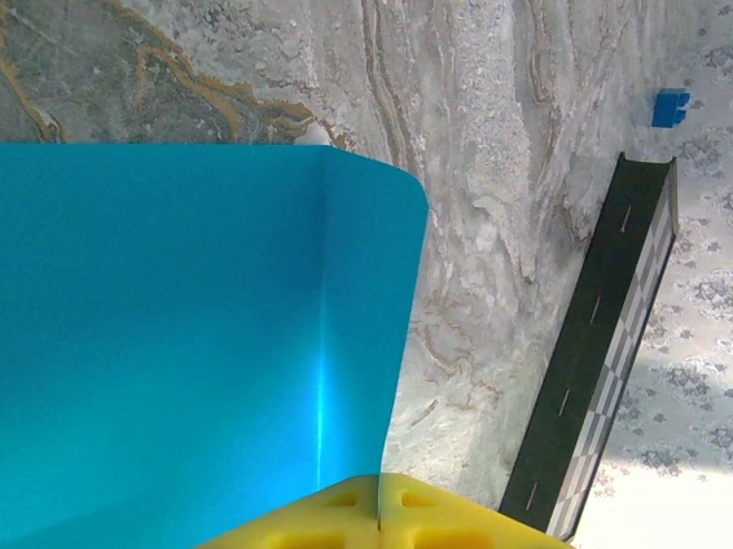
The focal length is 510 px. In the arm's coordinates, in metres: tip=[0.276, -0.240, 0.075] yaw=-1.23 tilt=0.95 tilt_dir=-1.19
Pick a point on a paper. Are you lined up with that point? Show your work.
Paper: pixel (181, 337)
Spot straight below the gripper: (180, 397)
Gap right in the picture ≈ 0.003 m
Gap up in the picture ≈ 0.015 m
Picture right, in the arm's axes = (cos(yaw), sin(yaw)) = (cos(-1.23), sin(-1.23)) = (0.334, -0.942)
Picture up, in the arm's axes = (-sin(yaw), cos(yaw)) = (0.942, 0.334)
Move = gap right * picture right + gap up * picture up = 0.003 * (0.334, -0.942) + 0.015 * (0.942, 0.334) = (0.015, 0.002) m
New position = tip + move = (0.276, -0.240) + (0.015, 0.002) = (0.291, -0.238) m
Distance to move = sqrt(0.015^2 + 0.002^2) = 0.015 m
Lined up (within 0.02 m)? 0.015 < 0.02, so yes
